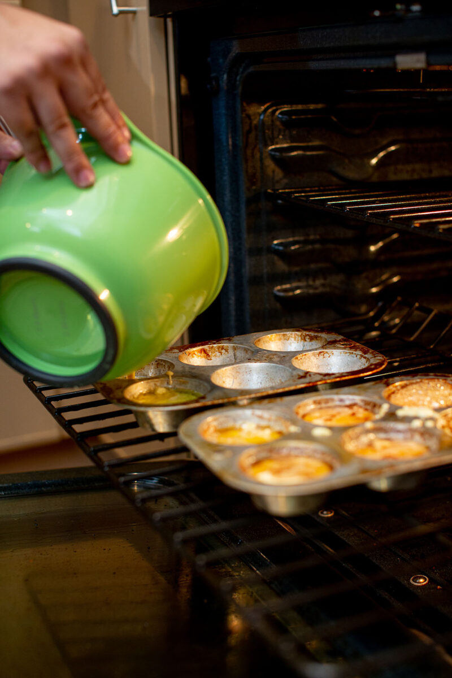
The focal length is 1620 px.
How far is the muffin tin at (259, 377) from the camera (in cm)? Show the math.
Edges: (96, 387), (387, 361)
Real span ≈ 24.5 cm
Span in the image = sqrt((387 - 96)^2 + (387 - 361)^2) = 292 px
Distance from the camera = focal length * real span / span in the image = 1620 * 24.5 / 292 = 135.9 cm
